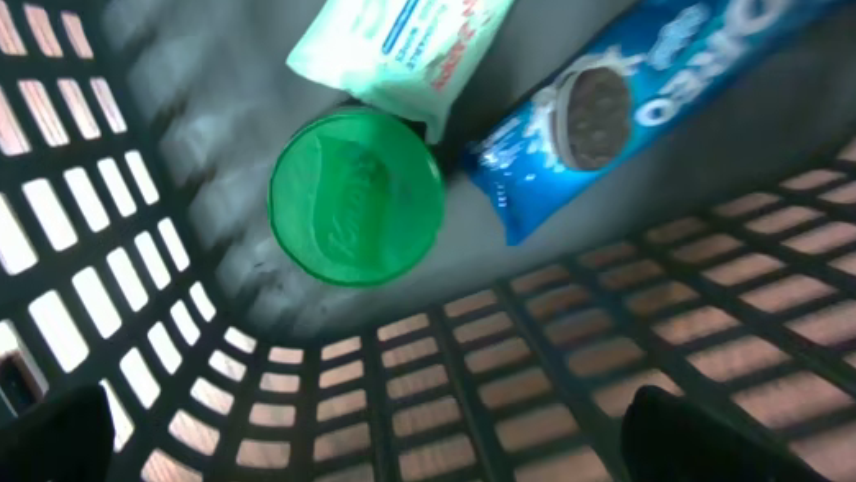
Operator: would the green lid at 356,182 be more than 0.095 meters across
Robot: nope
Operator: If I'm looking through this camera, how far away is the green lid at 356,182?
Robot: around 194 millimeters
